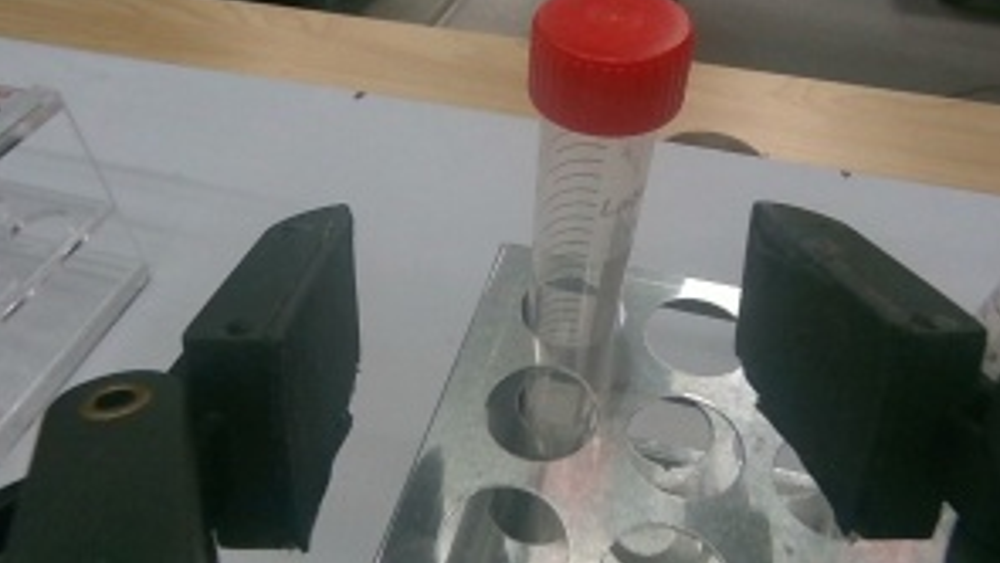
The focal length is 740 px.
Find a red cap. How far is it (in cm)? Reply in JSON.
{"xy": [611, 52], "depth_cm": 8.9}
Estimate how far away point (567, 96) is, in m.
0.093
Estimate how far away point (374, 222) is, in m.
0.265
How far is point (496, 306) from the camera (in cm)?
13.9
